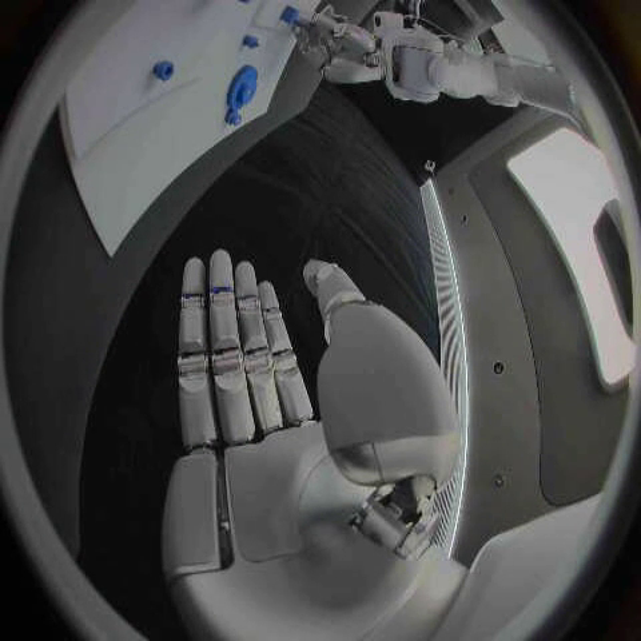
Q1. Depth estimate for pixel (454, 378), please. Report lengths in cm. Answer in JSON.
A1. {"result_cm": 105.4}

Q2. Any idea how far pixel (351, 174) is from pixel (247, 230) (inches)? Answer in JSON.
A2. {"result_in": 37.6}

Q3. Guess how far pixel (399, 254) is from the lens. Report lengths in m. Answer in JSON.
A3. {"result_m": 1.252}

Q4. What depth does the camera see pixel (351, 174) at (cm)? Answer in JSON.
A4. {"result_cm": 117.2}

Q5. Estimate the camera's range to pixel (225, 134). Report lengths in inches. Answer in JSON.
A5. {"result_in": 8.6}

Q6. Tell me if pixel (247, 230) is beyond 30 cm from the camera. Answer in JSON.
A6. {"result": true}

